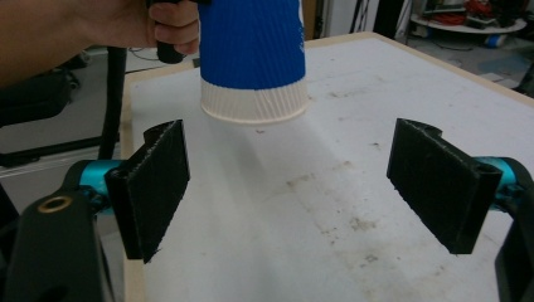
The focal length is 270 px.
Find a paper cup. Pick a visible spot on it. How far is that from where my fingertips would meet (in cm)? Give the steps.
Where the fingertips would meet: at (288, 166), depth ≈ 11.2 cm
Paper cup: at (252, 66), depth ≈ 16.2 cm
Ahead = object depth − fingertip depth = 16.2 − 11.2 = 5.0 cm
Right of the fingertips ≈ -1.7 cm
Down from the fingertips ≈ -5.7 cm
Distance = √(ahead² + right² + down²) = √(5.0² + (-1.7)² + (-5.7)²) = 7.8 cm
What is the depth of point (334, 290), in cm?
19.2
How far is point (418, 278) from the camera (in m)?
0.20
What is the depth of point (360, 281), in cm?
19.6
